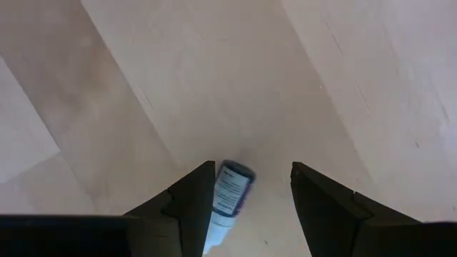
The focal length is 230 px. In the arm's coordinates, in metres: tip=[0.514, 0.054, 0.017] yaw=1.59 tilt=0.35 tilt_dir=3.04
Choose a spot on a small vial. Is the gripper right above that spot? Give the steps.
Small vial: pixel (227, 194)
Spot straight below the gripper: (247, 164)
Error right in the image ≈ -0.012 m
Error up in the image ≈ -0.013 m
Image right, in the arm's axes = (cos(yaw), sin(yaw)) = (cos(1.59), sin(1.59)) = (-0.019, 1.000)
Image up, in the arm's axes = (-sin(yaw), cos(yaw)) = (-1.000, -0.019)
Move = error right × image right + error up × image up = -0.012 × (-0.019, 1.000) + (-0.013) × (-1.000, -0.019) = (0.013, -0.012) m
Target = tip + move = (0.514, 0.054) + (0.013, -0.012) = (0.527, 0.042) m
Length of the move = √(0.013² + (-0.012)²) = 0.018 m
Lined up (within 0.02 m)? 0.018 < 0.02, so yes
